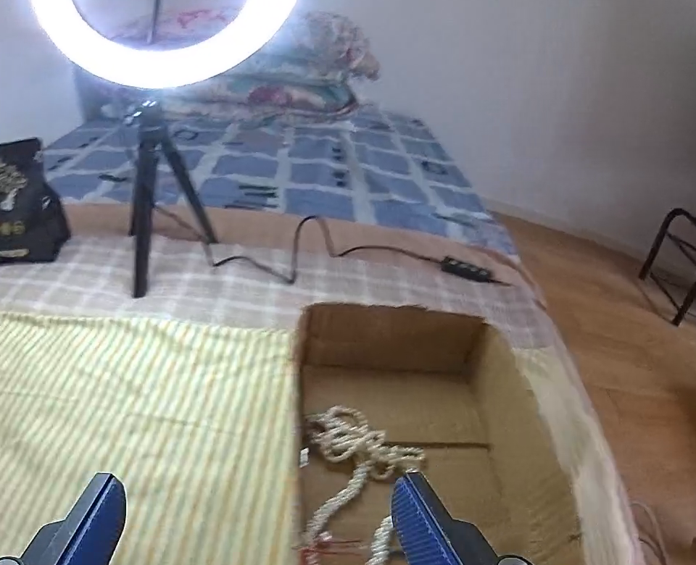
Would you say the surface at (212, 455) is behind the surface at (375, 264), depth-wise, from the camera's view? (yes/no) No
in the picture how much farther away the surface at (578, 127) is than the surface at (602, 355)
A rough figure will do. Approximately 455 mm
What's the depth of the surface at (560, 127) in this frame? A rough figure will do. Approximately 1569 mm
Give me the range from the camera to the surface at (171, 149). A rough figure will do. Approximately 431 mm
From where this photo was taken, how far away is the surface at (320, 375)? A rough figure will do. Approximately 359 mm
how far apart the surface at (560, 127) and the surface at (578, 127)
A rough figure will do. Approximately 85 mm
